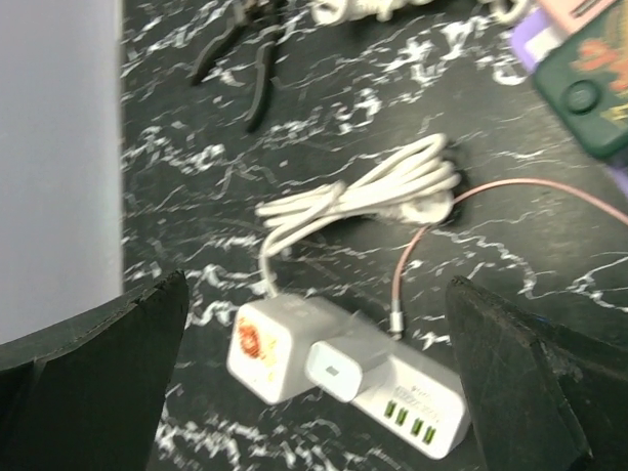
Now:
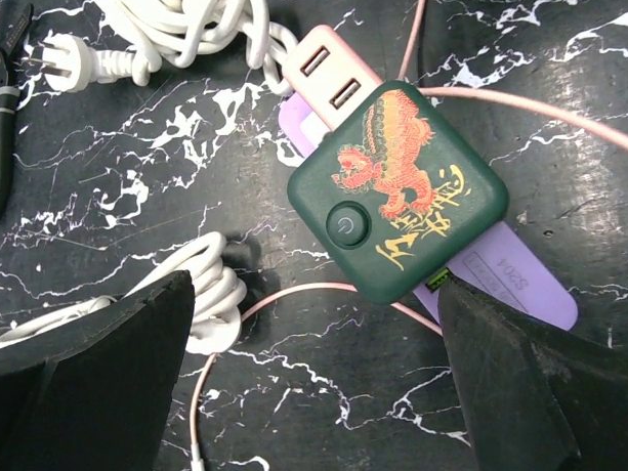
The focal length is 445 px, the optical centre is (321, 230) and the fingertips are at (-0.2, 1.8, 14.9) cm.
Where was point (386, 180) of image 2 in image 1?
[620, 62]
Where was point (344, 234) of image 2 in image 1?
[579, 103]
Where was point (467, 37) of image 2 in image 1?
out of view
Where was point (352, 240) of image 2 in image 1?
[585, 107]
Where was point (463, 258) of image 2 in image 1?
out of view
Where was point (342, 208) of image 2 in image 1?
[580, 84]
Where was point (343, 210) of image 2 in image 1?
[581, 85]
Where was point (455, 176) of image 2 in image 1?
out of view
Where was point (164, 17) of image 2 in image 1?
out of view
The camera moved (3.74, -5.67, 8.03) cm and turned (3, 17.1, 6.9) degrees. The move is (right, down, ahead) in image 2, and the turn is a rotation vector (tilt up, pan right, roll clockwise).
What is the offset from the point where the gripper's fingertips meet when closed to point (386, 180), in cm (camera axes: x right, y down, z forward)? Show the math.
In image 1: (620, 62)
Lens distortion: small
With the camera's turn undone = (620, 62) rotated by (-3, -17.1, -6.9) degrees = (435, 85)
Disparity in y = 85 - 180 = -95 px
Pixels from centre = 85 - 230 = -145 px
Depth = (focal length * move down - pixels from centre * move ahead) / disparity = (445 * (-5.67) - (-145) * 8.03) / (-95) = (-2523.15 - (-1164.35)) / (-95) = -1358.8 / (-95) = 14.3 cm
Right of the camera = (x - centre x) * depth / focal length = (386 - 321) * 14.3 / 445 = 2.1 cm
Down from the camera = (y - centre y) * depth / focal length = (180 - 230) * 14.3 / 445 = -1.6 cm
Offset = (right, down, depth) - fingertips = (2.1, -1.6, 14.3) - (-0.2, 1.8, 14.9) = (2.3, -3.4, -0.6) cm
Between the fingers? no
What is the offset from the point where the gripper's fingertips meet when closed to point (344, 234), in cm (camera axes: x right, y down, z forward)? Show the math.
In image 1: (579, 103)
Lens distortion: small
With the camera's turn undone = (579, 103) rotated by (-3, -17.1, -6.9) degrees = (409, 121)
Disparity in y = 121 - 234 = -113 px
Pixels from centre = 121 - 230 = -109 px
Depth = (focal length * move down - pixels from centre * move ahead) / disparity = (445 * (-5.67) - (-109) * 8.03) / (-113) = (-2523.15 - (-875.27)) / (-113) = -1647.88 / (-113) = 14.6 cm
Right of the camera = (x - centre x) * depth / focal length = (344 - 321) * 14.6 / 445 = 0.8 cm
Down from the camera = (y - centre y) * depth / focal length = (234 - 230) * 14.6 / 445 = 0.1 cm
Offset = (right, down, depth) - fingertips = (0.8, 0.1, 14.6) - (-0.2, 1.8, 14.9) = (1.0, -1.7, -0.3) cm
Between the fingers? maybe
